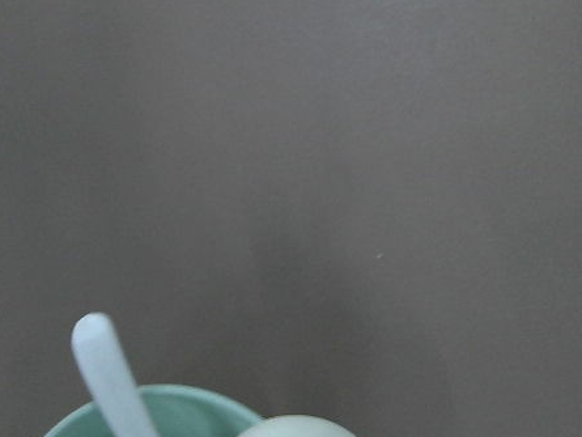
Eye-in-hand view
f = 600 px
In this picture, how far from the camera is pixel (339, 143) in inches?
12.1 inches

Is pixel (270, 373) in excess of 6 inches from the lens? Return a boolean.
true

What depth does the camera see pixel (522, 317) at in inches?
11.2 inches

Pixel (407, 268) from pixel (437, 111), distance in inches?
3.1 inches

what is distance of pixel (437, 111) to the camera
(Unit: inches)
12.1 inches

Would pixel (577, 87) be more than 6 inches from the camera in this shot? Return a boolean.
true

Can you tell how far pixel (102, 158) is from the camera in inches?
12.3 inches

